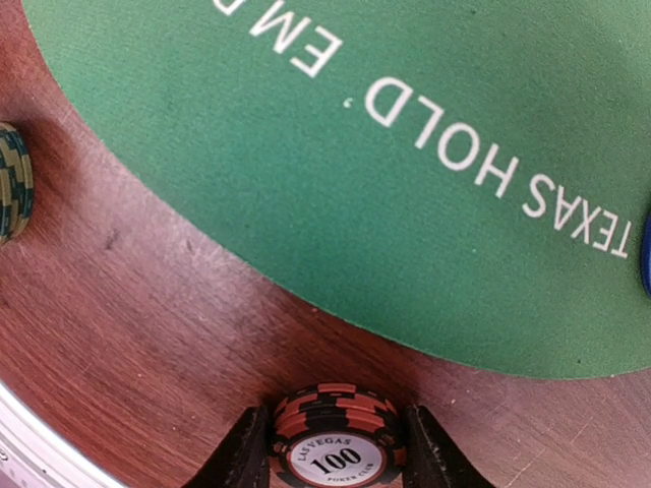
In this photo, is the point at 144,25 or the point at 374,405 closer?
the point at 144,25

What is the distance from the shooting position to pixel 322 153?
7.2 cm

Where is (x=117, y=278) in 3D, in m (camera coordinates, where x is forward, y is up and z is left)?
(0.084, -0.010, 0.060)

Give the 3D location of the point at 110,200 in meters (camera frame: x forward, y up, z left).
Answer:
(0.078, 0.011, 0.058)

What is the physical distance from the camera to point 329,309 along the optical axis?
0.268 ft

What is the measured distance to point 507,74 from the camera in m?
0.07

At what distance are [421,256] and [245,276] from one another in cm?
4.2

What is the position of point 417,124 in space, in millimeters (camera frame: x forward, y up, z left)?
(69, 25, -19)

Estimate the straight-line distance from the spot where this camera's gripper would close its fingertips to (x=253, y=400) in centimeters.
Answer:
2.6

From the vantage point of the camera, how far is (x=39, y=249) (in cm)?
8.3

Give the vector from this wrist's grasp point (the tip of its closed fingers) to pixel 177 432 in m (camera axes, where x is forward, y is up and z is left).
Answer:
(0.008, -0.012, 0.055)

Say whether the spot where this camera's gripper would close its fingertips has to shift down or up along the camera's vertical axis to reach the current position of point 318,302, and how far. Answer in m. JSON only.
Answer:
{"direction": "up", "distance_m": 0.040}

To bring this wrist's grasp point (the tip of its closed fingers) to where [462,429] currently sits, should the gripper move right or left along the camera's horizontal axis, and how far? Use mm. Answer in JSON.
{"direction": "right", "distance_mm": 41}

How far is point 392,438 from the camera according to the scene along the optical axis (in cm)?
8.0

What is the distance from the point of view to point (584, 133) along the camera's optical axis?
0.07m

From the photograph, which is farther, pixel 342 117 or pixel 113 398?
pixel 113 398

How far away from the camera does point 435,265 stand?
0.08m

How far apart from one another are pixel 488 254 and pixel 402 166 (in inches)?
1.18

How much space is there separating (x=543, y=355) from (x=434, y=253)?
0.05 meters

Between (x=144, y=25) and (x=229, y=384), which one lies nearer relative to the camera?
(x=144, y=25)

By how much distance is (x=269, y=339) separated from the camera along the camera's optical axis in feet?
0.28

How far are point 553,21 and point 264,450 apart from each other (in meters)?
0.13

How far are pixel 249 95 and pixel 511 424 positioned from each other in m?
0.12

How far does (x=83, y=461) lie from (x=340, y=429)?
14.0 cm

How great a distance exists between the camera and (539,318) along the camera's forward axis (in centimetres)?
8.1
